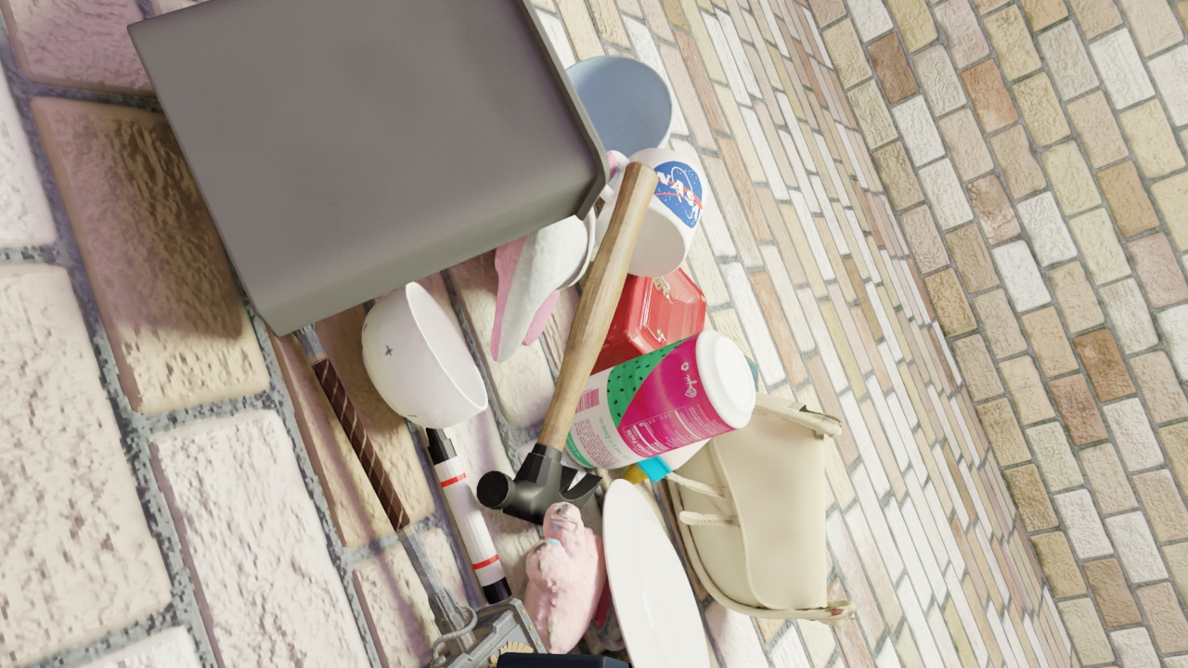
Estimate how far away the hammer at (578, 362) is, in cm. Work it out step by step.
Edges: (656, 174), (500, 511)
Physical size across the view ≈ 30.2 cm
Size in the image = √((656 - 500)² + (511 - 174)²) = 371 px
Focal length ≈ 850 px
Distance = focal length · physical size / size in the image = 850 · 30.2 / 371 = 69.2 cm
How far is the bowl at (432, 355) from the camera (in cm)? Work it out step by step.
Edges: (385, 295), (451, 427)
Physical size across the view ≈ 10.4 cm
Size in the image = √((451 - 385)² + (427 - 295)²) = 148 px
Distance = focal length · physical size / size in the image = 850 · 10.4 / 148 = 59.7 cm
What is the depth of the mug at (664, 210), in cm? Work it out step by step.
Edges: (676, 151), (629, 273)
Physical size across the view ≈ 12.8 cm
Size in the image = √((676 - 629)² + (273 - 151)²) = 131 px
Distance = focal length · physical size / size in the image = 850 · 12.8 / 131 = 83.1 cm
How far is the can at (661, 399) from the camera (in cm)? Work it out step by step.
Edges: (565, 442), (752, 373)
Physical size across the view ≈ 17.7 cm
Size in the image = √((752 - 565)² + (442 - 373)²) = 199 px
Distance = focal length · physical size / size in the image = 850 · 17.7 / 199 = 75.6 cm
